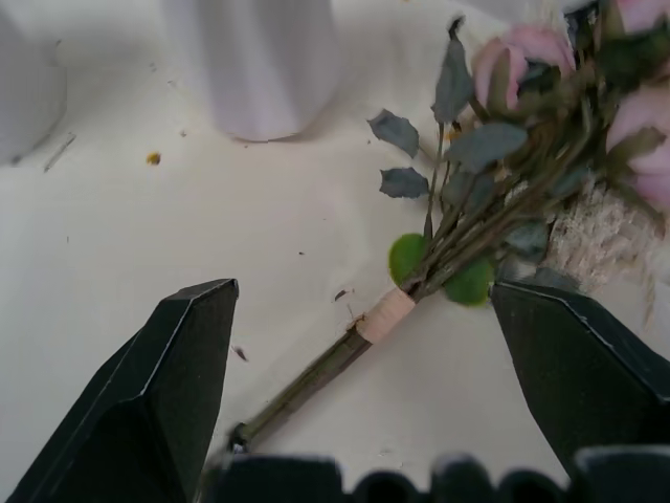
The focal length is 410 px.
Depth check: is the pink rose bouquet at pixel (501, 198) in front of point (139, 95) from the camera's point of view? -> yes
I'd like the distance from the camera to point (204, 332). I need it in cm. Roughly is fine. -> approximately 8 cm
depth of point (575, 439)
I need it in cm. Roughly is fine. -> approximately 7 cm
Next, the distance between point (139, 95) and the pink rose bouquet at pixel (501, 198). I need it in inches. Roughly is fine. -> approximately 8 in
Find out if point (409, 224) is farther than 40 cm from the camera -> no
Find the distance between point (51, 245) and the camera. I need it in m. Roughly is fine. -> approximately 0.20 m
